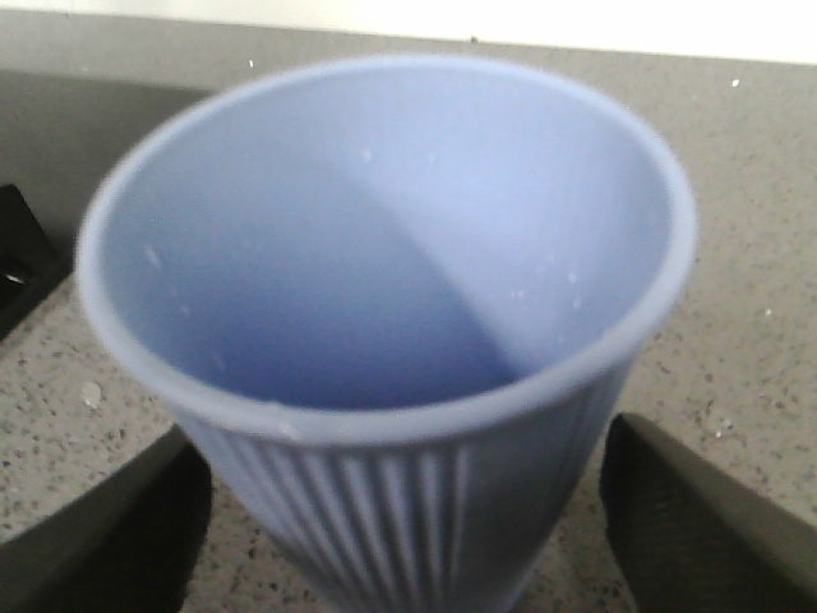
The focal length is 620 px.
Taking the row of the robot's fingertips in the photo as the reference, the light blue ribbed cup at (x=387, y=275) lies above it.
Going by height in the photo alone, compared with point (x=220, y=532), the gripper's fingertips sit higher.
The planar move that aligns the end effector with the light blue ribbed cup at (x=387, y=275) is 0.6 centimetres left and 2.6 centimetres up.
